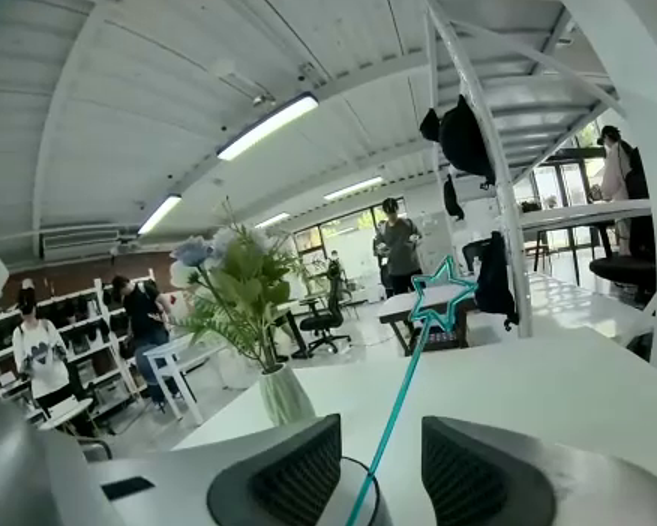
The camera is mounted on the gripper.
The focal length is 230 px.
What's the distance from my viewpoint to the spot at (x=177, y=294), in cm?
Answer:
471.7 cm.
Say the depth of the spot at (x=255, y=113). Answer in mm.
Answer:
2557 mm.
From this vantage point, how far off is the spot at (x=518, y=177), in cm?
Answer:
153.2 cm.
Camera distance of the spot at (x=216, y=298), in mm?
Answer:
266 mm.
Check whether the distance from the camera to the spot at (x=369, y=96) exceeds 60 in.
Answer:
Yep.
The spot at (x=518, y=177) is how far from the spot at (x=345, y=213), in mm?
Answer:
3465 mm.
